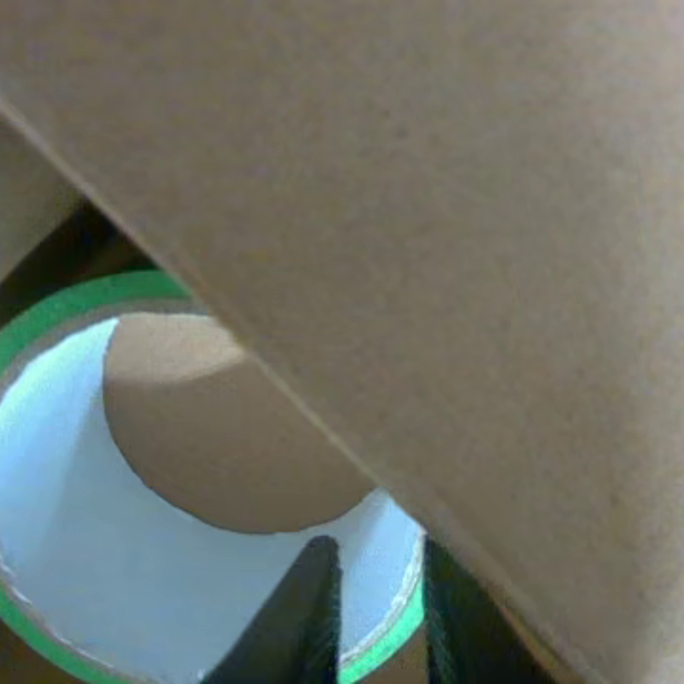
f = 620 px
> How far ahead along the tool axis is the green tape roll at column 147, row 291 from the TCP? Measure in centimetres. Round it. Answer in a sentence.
Depth-wise, along the approach, the green tape roll at column 147, row 291 lies in front of the fingers by 2 centimetres.
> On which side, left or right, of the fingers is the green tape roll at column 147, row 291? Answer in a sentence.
To center on the green tape roll at column 147, row 291, the arm must translate left.
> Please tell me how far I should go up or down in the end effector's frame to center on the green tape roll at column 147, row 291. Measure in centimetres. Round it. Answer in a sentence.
For the arm to point straight at the green tape roll at column 147, row 291, its up/down shift in the gripper frame is 4 centimetres up.
